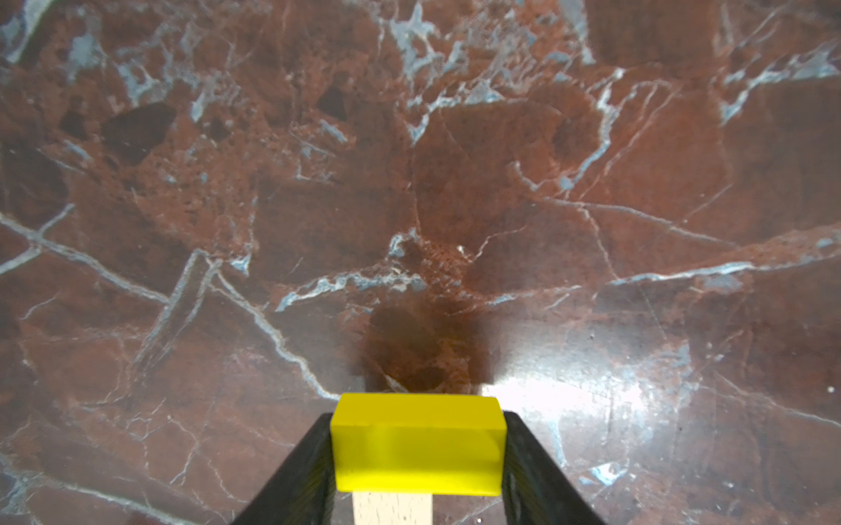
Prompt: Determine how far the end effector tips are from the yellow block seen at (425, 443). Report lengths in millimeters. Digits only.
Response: 11

